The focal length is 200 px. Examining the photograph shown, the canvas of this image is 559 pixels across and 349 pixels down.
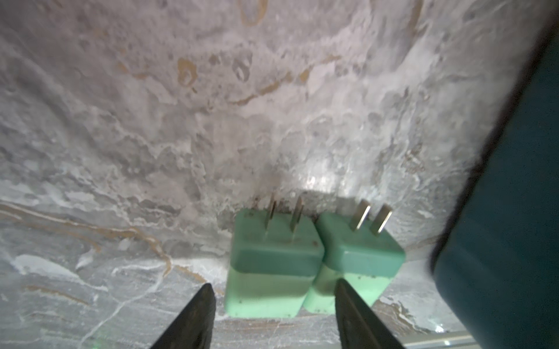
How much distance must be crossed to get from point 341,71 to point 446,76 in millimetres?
48

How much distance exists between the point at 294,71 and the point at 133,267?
123mm

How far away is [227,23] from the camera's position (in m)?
0.068

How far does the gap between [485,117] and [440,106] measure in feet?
0.090

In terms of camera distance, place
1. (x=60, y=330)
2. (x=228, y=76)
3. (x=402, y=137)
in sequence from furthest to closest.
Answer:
(x=60, y=330)
(x=402, y=137)
(x=228, y=76)

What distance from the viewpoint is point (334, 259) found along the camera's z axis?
0.087 metres

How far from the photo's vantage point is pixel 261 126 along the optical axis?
3.31 inches

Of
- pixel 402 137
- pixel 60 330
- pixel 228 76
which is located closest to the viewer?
pixel 228 76

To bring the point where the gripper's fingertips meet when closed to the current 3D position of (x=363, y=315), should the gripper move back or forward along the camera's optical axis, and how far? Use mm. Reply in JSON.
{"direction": "back", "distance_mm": 26}

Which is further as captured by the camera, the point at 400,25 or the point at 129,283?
the point at 129,283

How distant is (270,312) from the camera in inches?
3.76

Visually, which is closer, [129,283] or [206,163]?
[206,163]

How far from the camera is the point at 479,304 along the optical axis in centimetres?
10.2

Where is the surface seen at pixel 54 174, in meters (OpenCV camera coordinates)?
(-0.092, -0.001, 0.081)

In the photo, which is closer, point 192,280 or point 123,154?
point 123,154

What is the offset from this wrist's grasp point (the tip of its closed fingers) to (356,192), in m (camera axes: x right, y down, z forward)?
(0.043, -0.043, 0.009)

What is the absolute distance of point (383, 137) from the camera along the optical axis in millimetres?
93

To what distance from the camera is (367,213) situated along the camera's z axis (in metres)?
0.112

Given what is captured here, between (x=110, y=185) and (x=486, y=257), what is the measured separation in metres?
0.184

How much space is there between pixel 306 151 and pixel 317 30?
4.4 centimetres

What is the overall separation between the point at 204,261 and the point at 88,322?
8.2 centimetres

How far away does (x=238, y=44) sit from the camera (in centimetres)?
7.1

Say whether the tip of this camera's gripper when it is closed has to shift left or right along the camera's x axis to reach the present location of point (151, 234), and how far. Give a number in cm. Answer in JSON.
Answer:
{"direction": "left", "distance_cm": 6.3}

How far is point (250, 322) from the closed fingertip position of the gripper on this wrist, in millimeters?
65

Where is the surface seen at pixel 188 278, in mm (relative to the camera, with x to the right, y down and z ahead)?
(-50, 55, 113)

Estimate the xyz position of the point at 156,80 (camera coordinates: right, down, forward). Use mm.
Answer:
(-44, -34, 72)

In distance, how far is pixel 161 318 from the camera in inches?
4.89
